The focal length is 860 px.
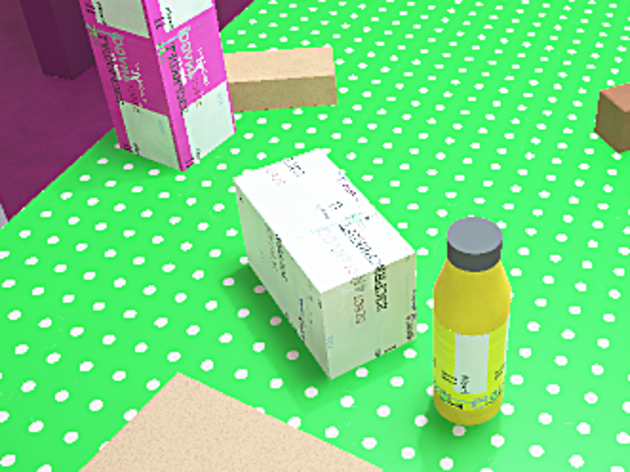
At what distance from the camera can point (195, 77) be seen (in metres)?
0.71

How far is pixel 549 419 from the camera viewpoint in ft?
1.70

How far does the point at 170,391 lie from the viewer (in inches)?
21.04

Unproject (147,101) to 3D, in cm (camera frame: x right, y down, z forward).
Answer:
(-12.8, -10.7, 71.2)

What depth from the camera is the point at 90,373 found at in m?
0.59

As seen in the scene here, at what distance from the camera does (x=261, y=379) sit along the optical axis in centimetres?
56.6

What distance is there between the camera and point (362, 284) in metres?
0.52

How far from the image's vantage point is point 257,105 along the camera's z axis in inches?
31.52

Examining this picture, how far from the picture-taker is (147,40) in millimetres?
666

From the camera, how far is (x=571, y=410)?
0.52m

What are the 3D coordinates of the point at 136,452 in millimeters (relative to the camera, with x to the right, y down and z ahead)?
(-94, 118, 505)
